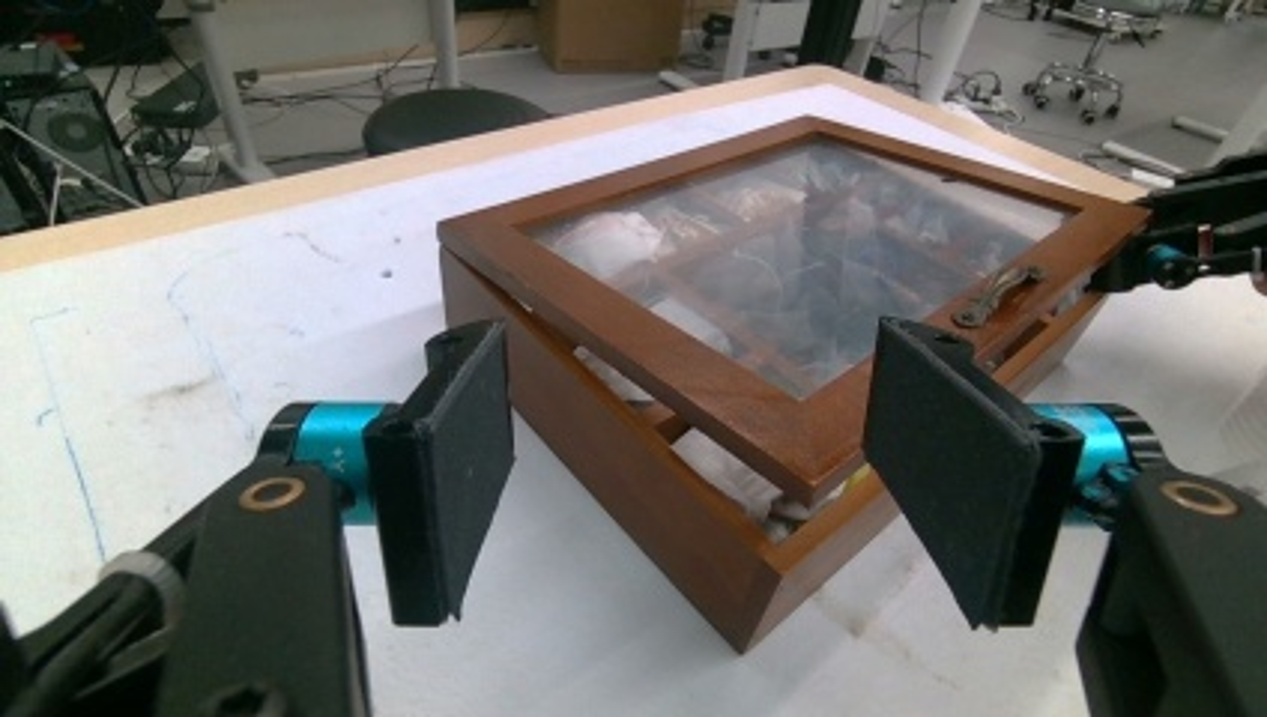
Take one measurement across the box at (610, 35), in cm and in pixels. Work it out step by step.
Physical span ≈ 56.7 cm
Endpoints: (539, 35), (679, 35)
Span in pixels = 679 − 539 = 140 px
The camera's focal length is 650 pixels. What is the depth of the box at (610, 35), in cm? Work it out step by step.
Depth = focal length × physical span ÷ span in pixels = 650 × 56.7 ÷ 140 = 263.2 cm
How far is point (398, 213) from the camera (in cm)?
39.1
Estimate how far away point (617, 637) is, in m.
0.209
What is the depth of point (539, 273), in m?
0.250
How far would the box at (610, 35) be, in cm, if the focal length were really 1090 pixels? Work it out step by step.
Depth = focal length × physical span ÷ span in pixels = 1090 × 56.7 ÷ 140 = 441.4 cm
